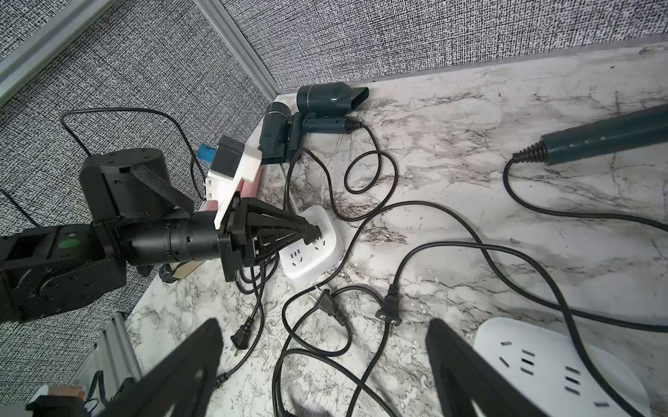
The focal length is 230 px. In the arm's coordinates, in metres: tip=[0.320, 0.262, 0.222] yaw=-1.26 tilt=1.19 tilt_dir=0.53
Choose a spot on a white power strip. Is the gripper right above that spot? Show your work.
White power strip: pixel (309, 259)
Going straight down, the gripper lands at: (425, 376)
Error right in the image ≈ -0.125 m
Error up in the image ≈ 0.135 m
Image right, in the arm's axes = (cos(yaw), sin(yaw)) = (cos(-1.26), sin(-1.26)) = (0.306, -0.952)
Image up, in the arm's axes = (-sin(yaw), cos(yaw)) = (0.952, 0.306)
Move = error right × image right + error up × image up = -0.125 × (0.306, -0.952) + 0.135 × (0.952, 0.306) = (0.090, 0.160) m
Target = tip + move = (0.320, 0.262) + (0.090, 0.160) = (0.410, 0.422) m
Distance to move = √(0.090² + 0.160²) = 0.184 m
Lined up (within 0.02 m)? 0.184 ≥ 0.02, so no
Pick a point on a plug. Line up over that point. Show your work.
Plug: pixel (388, 313)
Going straight down, the gripper lands at: (425, 376)
Error right in the image ≈ -0.022 m
Error up in the image ≈ 0.054 m
Image right, in the arm's axes = (cos(yaw), sin(yaw)) = (cos(-1.26), sin(-1.26)) = (0.306, -0.952)
Image up, in the arm's axes = (-sin(yaw), cos(yaw)) = (0.952, 0.306)
Move = error right × image right + error up × image up = -0.022 × (0.306, -0.952) + 0.054 × (0.952, 0.306) = (0.045, 0.037) m
Target = tip + move = (0.320, 0.262) + (0.045, 0.037) = (0.365, 0.299) m
Distance to move = √(0.045² + 0.037²) = 0.058 m
Lined up before the move (within 0.02 m)? 0.058 ≥ 0.02, so no
